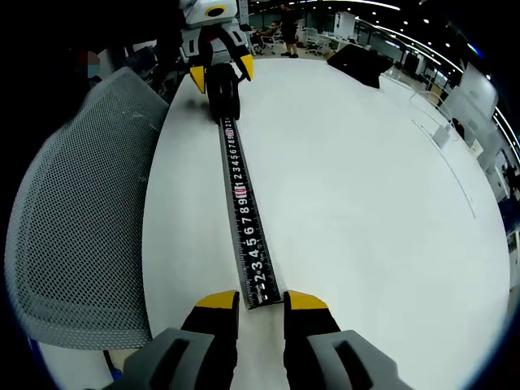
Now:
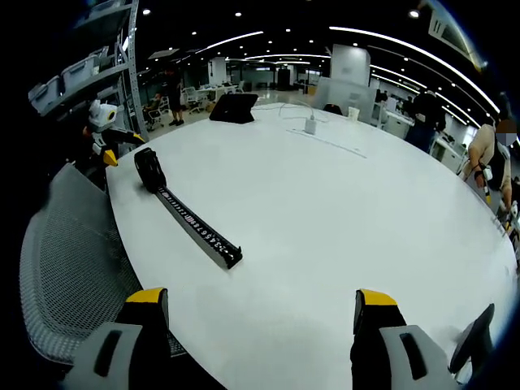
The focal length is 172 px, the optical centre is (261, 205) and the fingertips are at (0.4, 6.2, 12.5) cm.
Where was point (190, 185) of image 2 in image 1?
[264, 130]
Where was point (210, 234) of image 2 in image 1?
[253, 229]
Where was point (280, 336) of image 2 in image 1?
out of view
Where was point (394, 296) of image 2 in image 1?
out of view
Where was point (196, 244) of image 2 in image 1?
[228, 224]
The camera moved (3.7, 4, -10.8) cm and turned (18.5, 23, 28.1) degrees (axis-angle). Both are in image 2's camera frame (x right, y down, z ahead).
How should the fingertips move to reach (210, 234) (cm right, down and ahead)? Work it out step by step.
In image 1: (253, 229)
Lens distortion: small
Without the rotation = (253, 229) rotated by (-18.5, -23, -28.1) degrees = (207, 315)
Disparity in y = 315 - 234 = 81 px
Pixels from centre = 315 - 205 = 110 px
Depth = (focal length * move down - pixels from centre * move ahead) / disparity = (172 * 4 - 110 * (-10.8)) / 81 = (688 - (-1188)) / 81 = 1876 / 81 = 23.2 cm
Right of the camera ≈ -7.1 cm
Down from the camera ≈ 4.0 cm
Offset = (right, down, depth) - fingertips = (-7.1, 4.0, 23.2) - (0.4, 6.2, 12.5) = (-7.5, -2.2, 10.7) cm
Would closing now pinch that exact spot? no
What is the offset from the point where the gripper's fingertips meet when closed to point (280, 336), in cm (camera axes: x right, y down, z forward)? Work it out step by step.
In image 1: out of view, so can't triangulate
Estimated depth ≈ 14.0 cm
Right of the camera ≈ 2.0 cm
Down from the camera ≈ 13.6 cm
Offset = (right, down, depth) - fingertips = (2.0, 13.6, 14.0) - (0.4, 6.2, 12.5) = (1.6, 7.4, 1.5) cm
Would closing now pinch that exact spot? no
